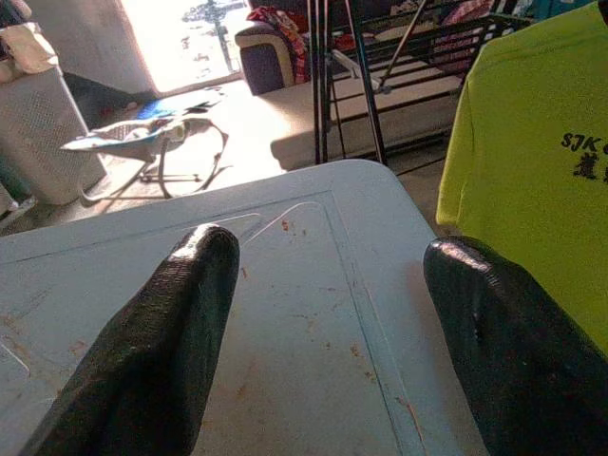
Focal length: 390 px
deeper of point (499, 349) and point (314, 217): Point (314, 217)
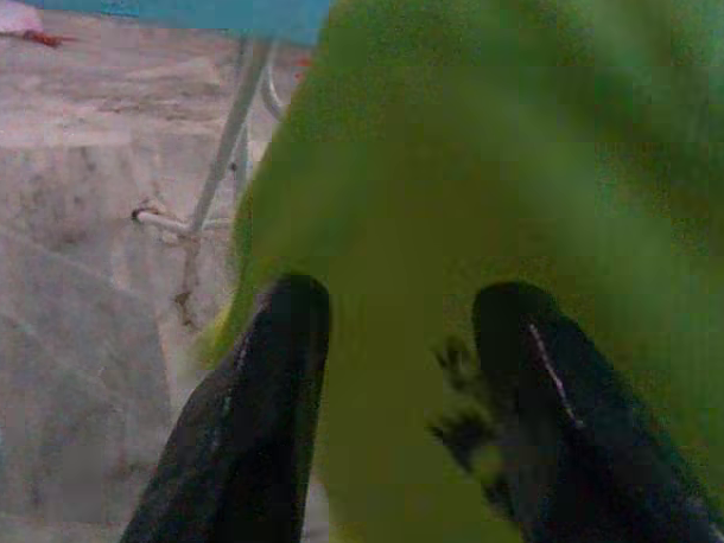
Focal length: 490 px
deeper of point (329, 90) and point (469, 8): Point (329, 90)
